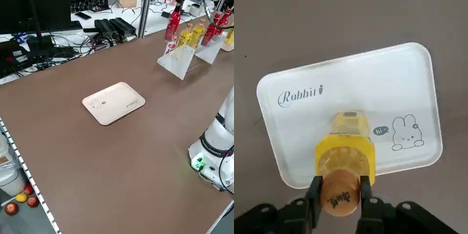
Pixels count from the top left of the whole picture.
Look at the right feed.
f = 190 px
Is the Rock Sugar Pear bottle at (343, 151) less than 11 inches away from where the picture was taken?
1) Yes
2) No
1
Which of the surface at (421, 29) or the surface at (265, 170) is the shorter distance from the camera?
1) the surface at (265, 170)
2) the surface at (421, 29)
2
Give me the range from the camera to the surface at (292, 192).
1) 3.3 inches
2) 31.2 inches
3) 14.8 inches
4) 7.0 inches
3
